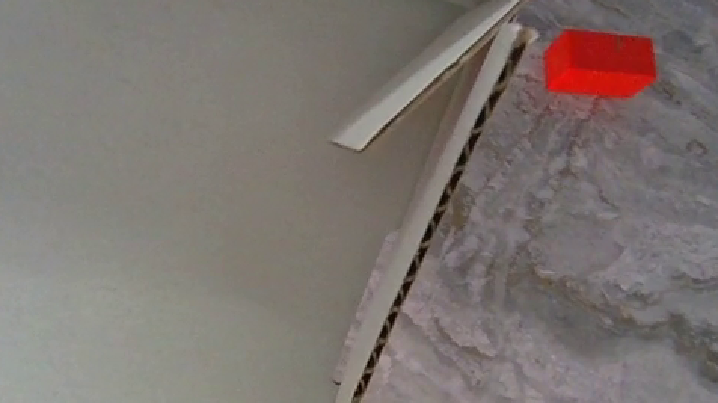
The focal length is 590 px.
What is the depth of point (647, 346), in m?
0.355
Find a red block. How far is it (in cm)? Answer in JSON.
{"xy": [601, 64], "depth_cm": 36.4}
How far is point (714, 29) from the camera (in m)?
0.418
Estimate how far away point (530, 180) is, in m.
0.370
